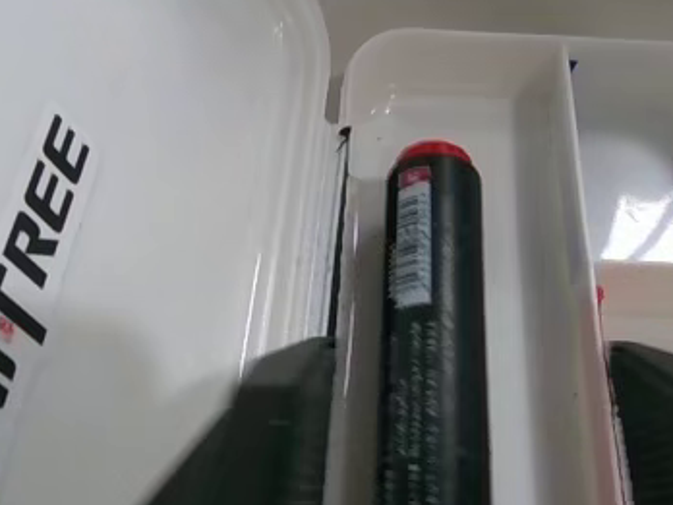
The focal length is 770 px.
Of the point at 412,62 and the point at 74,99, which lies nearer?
the point at 74,99

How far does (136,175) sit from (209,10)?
4.4cm

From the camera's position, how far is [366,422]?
0.134 meters

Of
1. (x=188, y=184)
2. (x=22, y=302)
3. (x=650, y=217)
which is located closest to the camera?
(x=22, y=302)

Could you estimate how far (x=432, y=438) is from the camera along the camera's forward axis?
120 mm

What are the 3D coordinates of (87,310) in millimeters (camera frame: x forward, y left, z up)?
(106, 33, -8)

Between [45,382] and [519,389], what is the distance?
8.0cm

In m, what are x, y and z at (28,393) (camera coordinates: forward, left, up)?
(0.096, 0.037, -0.017)

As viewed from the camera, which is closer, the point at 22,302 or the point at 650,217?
the point at 22,302

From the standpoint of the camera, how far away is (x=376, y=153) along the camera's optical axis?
170 mm

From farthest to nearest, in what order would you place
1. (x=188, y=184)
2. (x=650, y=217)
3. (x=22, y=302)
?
(x=650, y=217) → (x=188, y=184) → (x=22, y=302)

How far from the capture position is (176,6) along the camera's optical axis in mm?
143

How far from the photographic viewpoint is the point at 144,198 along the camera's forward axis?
0.122 meters

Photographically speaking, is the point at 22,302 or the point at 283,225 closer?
the point at 22,302

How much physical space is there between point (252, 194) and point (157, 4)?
3.6 centimetres

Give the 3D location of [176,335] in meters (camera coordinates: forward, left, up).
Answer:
(0.117, 0.024, -0.013)

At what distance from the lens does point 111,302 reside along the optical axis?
0.361 feet

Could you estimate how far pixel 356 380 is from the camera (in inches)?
5.47

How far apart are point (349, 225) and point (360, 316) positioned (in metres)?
0.021

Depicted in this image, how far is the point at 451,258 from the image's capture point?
14.1 centimetres

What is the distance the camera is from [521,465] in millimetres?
129

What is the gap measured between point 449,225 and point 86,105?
66 mm

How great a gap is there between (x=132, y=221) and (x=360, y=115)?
72 mm
